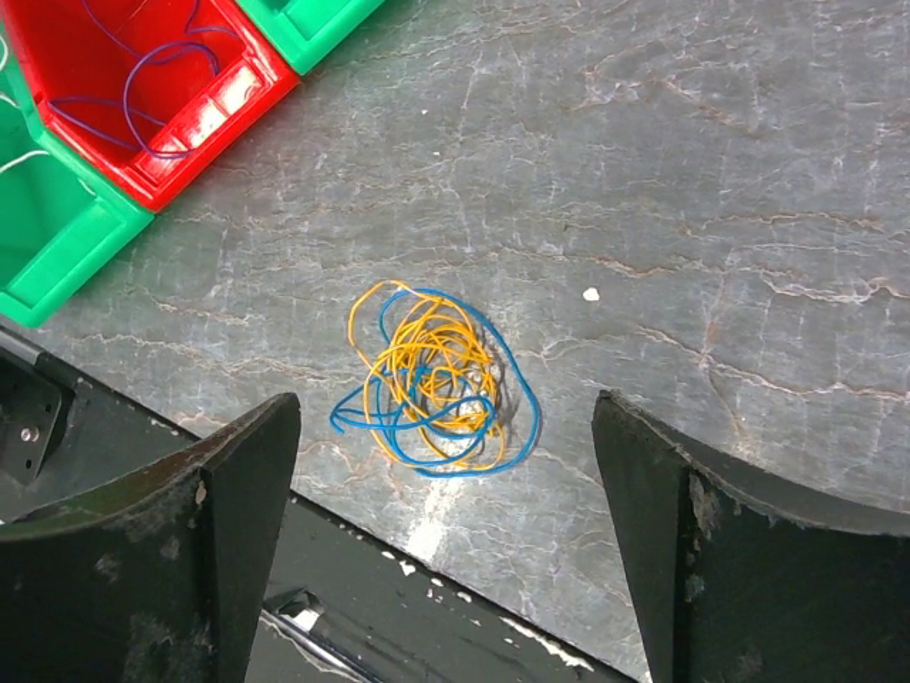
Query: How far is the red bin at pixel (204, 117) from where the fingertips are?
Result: roughly 247 mm
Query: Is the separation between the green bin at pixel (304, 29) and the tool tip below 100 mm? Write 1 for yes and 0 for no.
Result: 0
